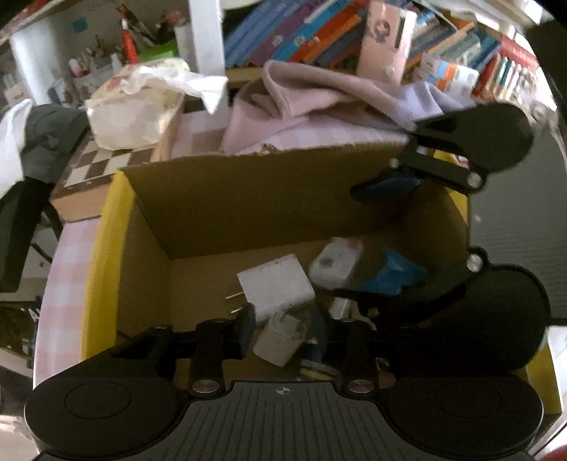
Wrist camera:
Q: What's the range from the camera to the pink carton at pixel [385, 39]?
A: About 31.4 centimeters
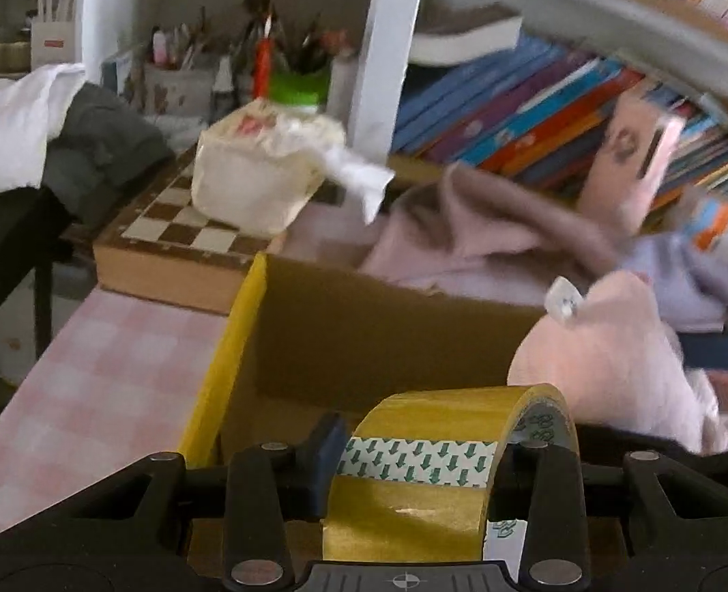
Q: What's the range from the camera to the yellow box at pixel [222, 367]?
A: About 21.0 centimeters
